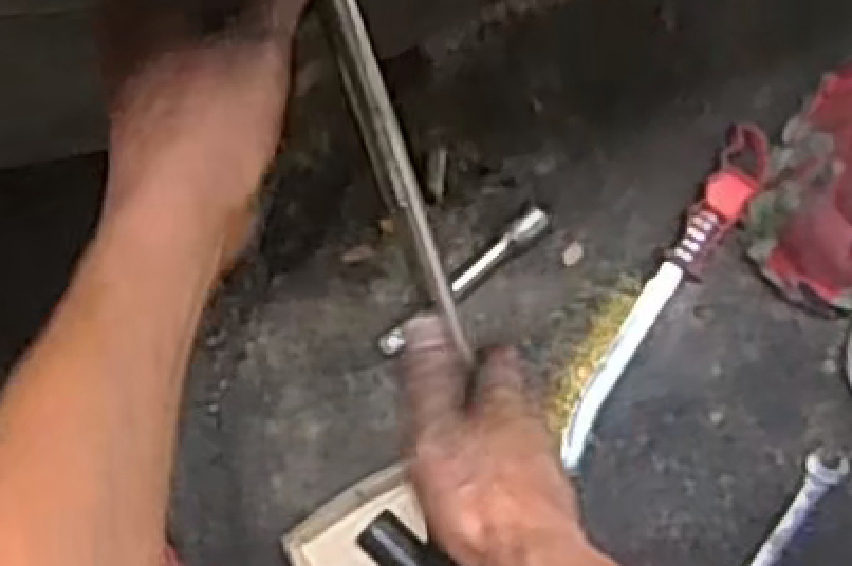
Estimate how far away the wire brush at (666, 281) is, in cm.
81.0
